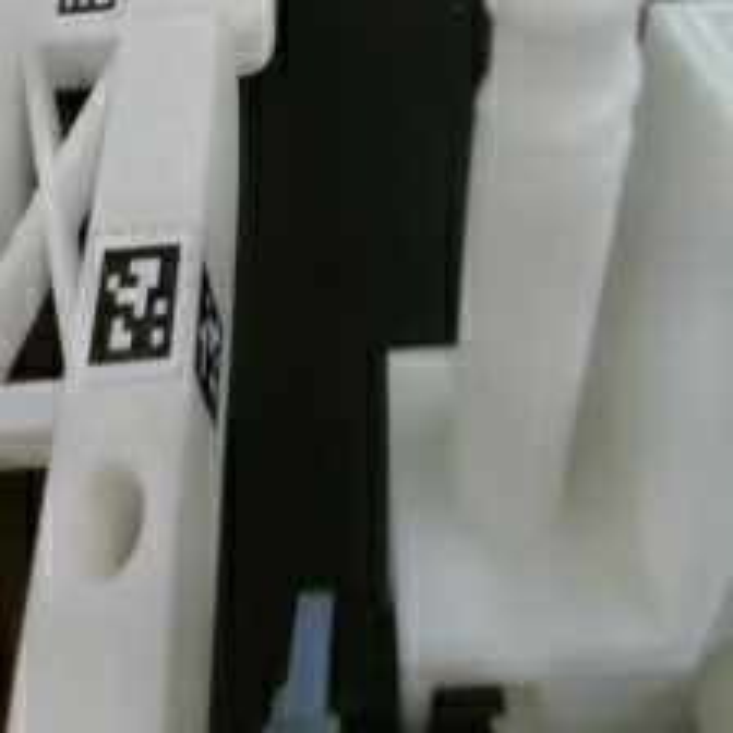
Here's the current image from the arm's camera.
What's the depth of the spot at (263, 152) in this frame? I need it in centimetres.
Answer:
18.6 centimeters.
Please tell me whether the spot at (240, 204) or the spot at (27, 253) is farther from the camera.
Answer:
The spot at (240, 204).
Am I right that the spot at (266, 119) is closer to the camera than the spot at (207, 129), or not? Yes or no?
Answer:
No.
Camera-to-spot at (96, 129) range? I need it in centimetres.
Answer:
16.2 centimeters.
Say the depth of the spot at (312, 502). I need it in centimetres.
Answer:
14.7 centimeters.
